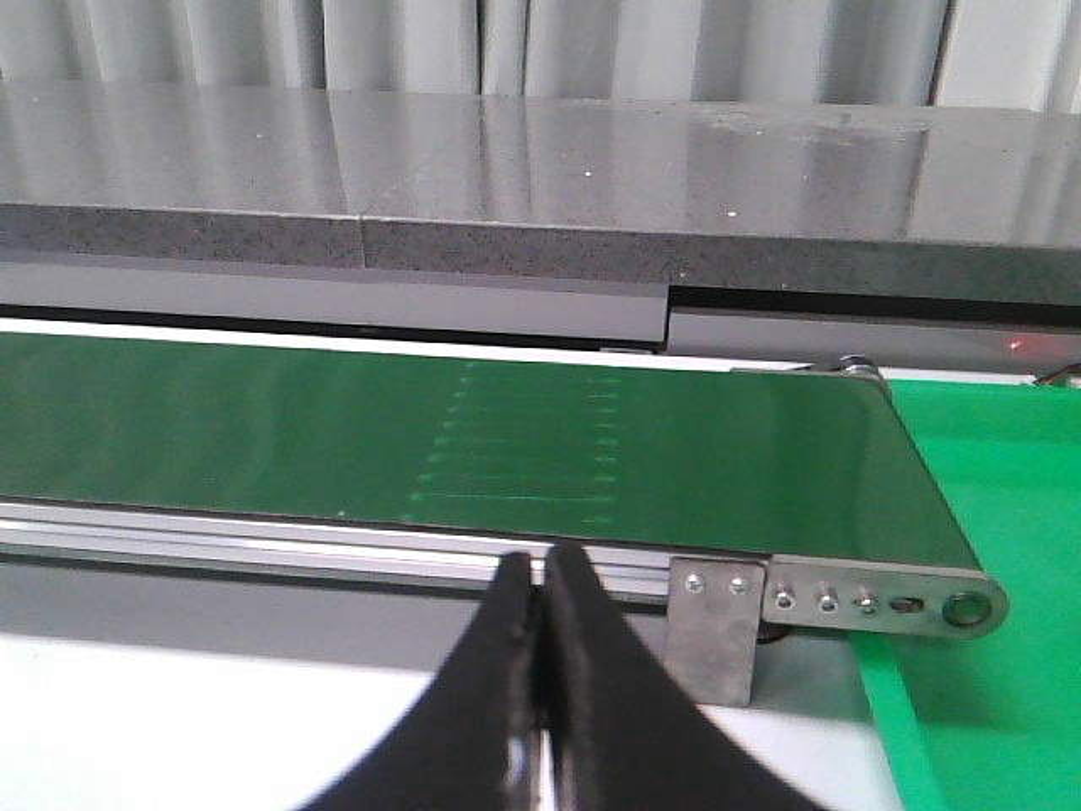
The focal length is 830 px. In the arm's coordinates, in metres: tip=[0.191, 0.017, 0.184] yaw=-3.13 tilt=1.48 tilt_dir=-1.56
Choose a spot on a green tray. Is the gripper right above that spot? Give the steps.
Green tray: pixel (987, 712)
Spot straight below the gripper: below the picture
Error right in the picture ≈ 0.169 m
Error up in the picture ≈ 0.145 m
Picture right, in the arm's axes = (cos(yaw), sin(yaw)) = (cos(-3.13), sin(-3.13)) = (-1.000, -0.012)
Picture up, in the arm's axes = (-sin(yaw), cos(yaw)) = (0.012, -1.000)
Move = error right * picture right + error up * picture up = 0.169 * (-1.000, -0.012) + 0.145 * (0.012, -1.000) = (-0.167, -0.147) m
Target = tip + move = (0.191, 0.017) + (-0.167, -0.147) = (0.024, -0.130) m
Distance to move = sqrt((-0.167)^2 + (-0.147)^2) = 0.222 m
Lined up (within 0.02 m)? 0.222 >= 0.02, so no
